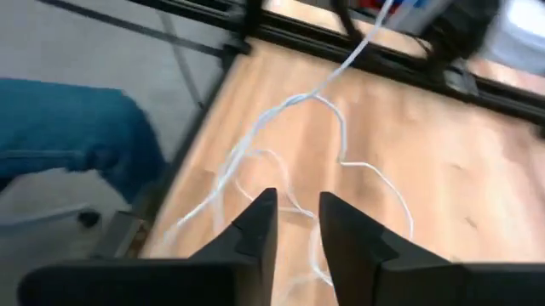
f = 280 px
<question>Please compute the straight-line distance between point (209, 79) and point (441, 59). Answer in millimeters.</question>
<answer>1204 mm</answer>
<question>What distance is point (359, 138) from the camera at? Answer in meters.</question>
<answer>0.43 m</answer>
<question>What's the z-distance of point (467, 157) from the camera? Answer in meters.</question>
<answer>0.45 m</answer>
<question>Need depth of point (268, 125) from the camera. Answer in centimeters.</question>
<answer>42 cm</answer>
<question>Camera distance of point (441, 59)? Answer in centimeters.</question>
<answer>49 cm</answer>
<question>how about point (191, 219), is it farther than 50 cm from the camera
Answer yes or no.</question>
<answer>no</answer>
